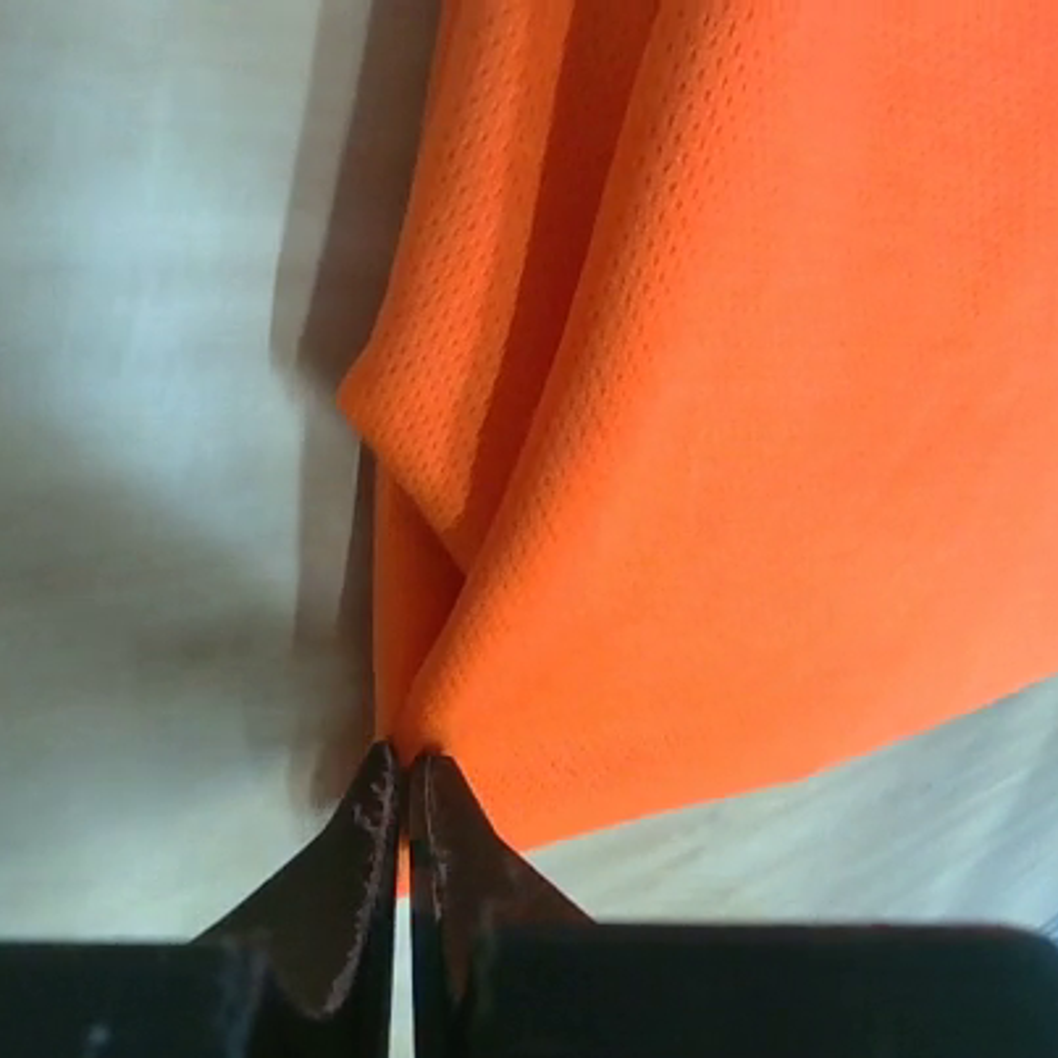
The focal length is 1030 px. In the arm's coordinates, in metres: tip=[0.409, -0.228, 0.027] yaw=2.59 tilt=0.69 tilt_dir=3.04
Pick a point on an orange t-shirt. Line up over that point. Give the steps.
Orange t-shirt: at (812, 360)
Going straight down, the gripper lands at: (354, 712)
Gap right in the image ≈ 0.071 m
Gap up in the image ≈ 0.046 m
Image right, in the arm's axes = (cos(yaw), sin(yaw)) = (cos(2.59), sin(2.59)) = (-0.852, 0.524)
Image up, in the arm's axes = (-sin(yaw), cos(yaw)) = (-0.524, -0.852)
Move = gap right × image right + gap up × image up = 0.071 × (-0.852, 0.524) + 0.046 × (-0.524, -0.852) = (-0.085, -0.002) m
Goal = tip + move = (0.409, -0.228) + (-0.085, -0.002) = (0.324, -0.230) m
Distance to move = √((-0.085)² + (-0.002)²) = 0.085 m
Already lined up (within 0.02 m)? 0.085 ≥ 0.02, so no
